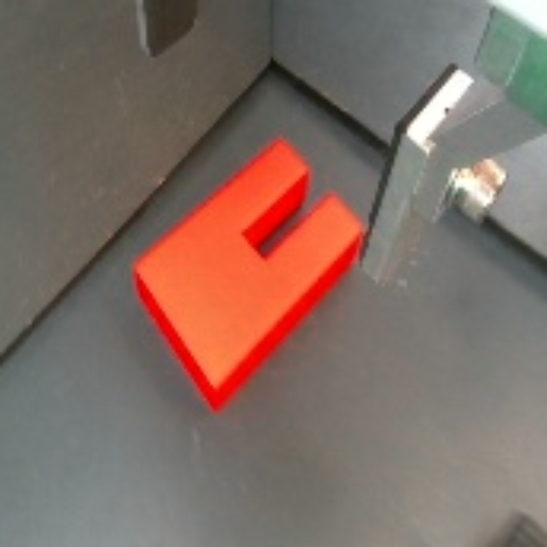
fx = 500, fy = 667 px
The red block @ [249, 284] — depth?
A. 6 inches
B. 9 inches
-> B
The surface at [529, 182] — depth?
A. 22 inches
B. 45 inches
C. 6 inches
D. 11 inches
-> D
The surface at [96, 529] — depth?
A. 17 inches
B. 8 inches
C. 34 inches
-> B
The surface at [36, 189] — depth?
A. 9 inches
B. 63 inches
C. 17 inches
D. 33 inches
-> A
